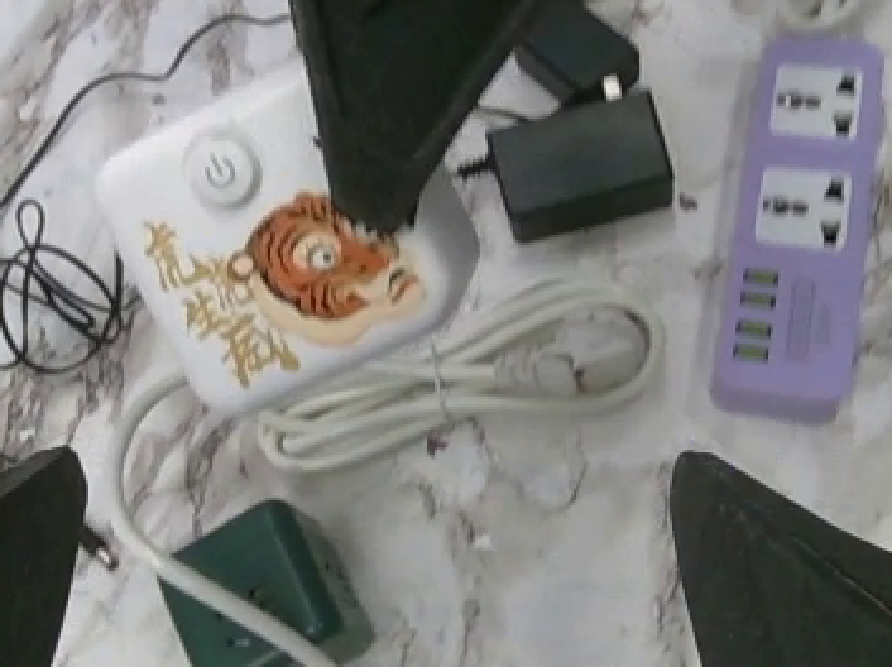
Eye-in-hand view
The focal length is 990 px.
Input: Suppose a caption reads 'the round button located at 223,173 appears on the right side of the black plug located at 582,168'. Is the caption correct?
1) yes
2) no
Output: 2) no
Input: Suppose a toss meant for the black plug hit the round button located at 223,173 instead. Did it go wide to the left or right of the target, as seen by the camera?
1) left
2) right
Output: 1) left
